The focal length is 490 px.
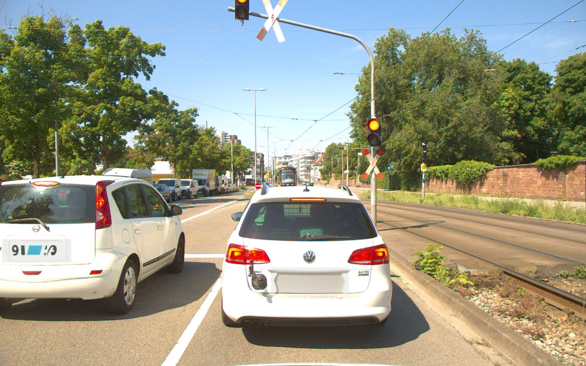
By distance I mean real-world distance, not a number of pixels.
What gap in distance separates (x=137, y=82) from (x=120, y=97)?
2.39m

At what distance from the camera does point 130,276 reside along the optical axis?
566cm

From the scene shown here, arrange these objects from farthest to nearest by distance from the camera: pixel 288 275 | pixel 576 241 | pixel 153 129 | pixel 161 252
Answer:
pixel 153 129
pixel 576 241
pixel 161 252
pixel 288 275

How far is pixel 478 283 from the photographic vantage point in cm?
669

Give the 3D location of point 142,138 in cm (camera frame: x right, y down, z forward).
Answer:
(-1438, -367, 4574)

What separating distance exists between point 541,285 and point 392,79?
165 ft

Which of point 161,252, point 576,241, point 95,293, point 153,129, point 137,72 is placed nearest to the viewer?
point 95,293

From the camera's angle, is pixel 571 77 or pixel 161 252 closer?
pixel 161 252

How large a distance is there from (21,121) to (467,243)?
64.5 feet

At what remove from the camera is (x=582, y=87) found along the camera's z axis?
261ft

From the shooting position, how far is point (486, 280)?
24.4 feet

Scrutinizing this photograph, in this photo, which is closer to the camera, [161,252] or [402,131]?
[161,252]

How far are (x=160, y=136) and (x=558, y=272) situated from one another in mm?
41876

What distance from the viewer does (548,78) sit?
78.3m

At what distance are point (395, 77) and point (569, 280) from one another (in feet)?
163

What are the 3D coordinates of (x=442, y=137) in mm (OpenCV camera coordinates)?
(14679, -4143, 50144)

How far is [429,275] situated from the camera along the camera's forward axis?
7282 mm

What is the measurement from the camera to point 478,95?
54.8 metres

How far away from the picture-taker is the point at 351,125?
61.4m

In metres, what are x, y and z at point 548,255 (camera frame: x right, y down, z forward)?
(4.48, 1.28, 8.81)

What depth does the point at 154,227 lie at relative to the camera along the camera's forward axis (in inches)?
260

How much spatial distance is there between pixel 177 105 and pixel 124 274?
51916 millimetres
